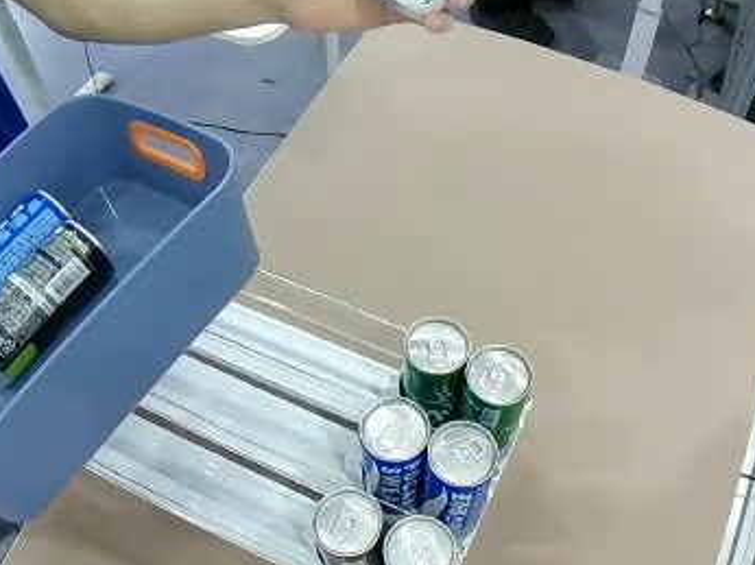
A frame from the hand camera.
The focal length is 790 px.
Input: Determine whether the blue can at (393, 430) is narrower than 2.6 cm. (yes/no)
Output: No.
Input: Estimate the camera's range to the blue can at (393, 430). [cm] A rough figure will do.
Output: 57 cm.
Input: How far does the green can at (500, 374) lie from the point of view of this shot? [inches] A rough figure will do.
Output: 23 in.
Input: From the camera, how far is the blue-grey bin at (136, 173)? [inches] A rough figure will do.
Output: 23 in.
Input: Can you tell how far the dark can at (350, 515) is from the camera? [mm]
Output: 559 mm.
